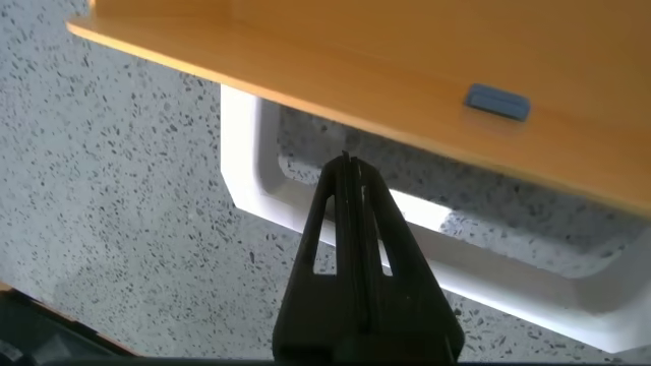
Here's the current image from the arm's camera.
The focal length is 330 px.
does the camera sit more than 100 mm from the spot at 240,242 Yes
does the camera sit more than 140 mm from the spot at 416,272 No
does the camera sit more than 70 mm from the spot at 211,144 Yes
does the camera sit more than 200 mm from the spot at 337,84 No
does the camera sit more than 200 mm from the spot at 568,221 No
